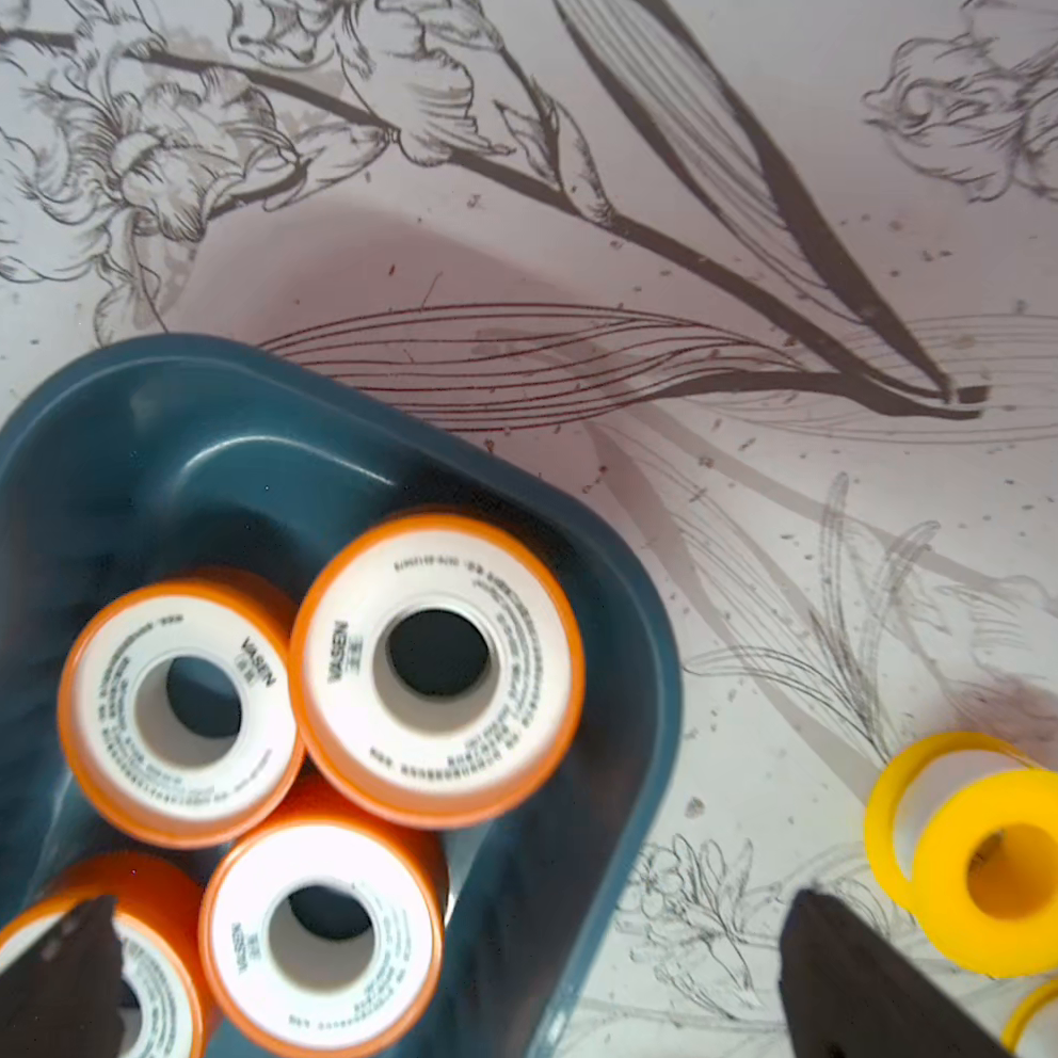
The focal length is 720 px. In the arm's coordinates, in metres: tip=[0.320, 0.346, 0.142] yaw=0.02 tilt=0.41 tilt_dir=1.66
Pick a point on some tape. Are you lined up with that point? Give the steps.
Tape: pixel (438, 760)
Where the gripper would land: (467, 735)
Error right in the picture ≈ -0.006 m
Error up in the picture ≈ -0.007 m
Picture right, in the arm's axes = (cos(yaw), sin(yaw)) = (cos(0.02), sin(0.02)) = (1.000, 0.020)
Picture up, in the arm's axes = (-sin(yaw), cos(yaw)) = (-0.020, 1.000)
Move = error right · picture right + error up · picture up = -0.006 · (1.000, 0.020) + (-0.007) · (-0.020, 1.000) = (-0.006, -0.007) m
Goal = tip + move = (0.320, 0.346) + (-0.006, -0.007) = (0.314, 0.339) m
Distance to move = √((-0.006)² + (-0.007)²) = 0.009 m
Lined up (within 0.02 m)? 0.009 < 0.02, so yes
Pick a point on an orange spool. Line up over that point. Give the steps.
Orange spool: pixel (324, 995)
Where the gripper would land: (467, 735)
Error right in the picture ≈ -0.036 m
Error up in the picture ≈ -0.068 m
Picture right, in the arm's axes = (cos(yaw), sin(yaw)) = (cos(0.02), sin(0.02)) = (1.000, 0.020)
Picture up, in the arm's axes = (-sin(yaw), cos(yaw)) = (-0.020, 1.000)
Move = error right · picture right + error up · picture up = -0.036 · (1.000, 0.020) + (-0.068) · (-0.020, 1.000) = (-0.035, -0.069) m
Goal = tip + move = (0.320, 0.346) + (-0.035, -0.069) = (0.285, 0.277) m
Distance to move = √((-0.035)² + (-0.069)²) = 0.077 m
Lined up before the move (within 0.02 m)? 0.077 ≥ 0.02, so no
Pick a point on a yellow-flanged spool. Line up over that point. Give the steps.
Yellow-flanged spool: pixel (993, 840)
Where the gripper would land: (467, 735)
Error right in the picture ≈ 0.153 m
Error up in the picture ≈ -0.038 m
Picture right, in the arm's axes = (cos(yaw), sin(yaw)) = (cos(0.02), sin(0.02)) = (1.000, 0.020)
Picture up, in the arm's axes = (-sin(yaw), cos(yaw)) = (-0.020, 1.000)
Move = error right · picture right + error up · picture up = 0.153 · (1.000, 0.020) + (-0.038) · (-0.020, 1.000) = (0.154, -0.035) m
Goal = tip + move = (0.320, 0.346) + (0.154, -0.035) = (0.474, 0.311) m
Distance to move = √(0.154² + (-0.035)²) = 0.158 m
Lined up before the move (within 0.02 m)? 0.158 ≥ 0.02, so no
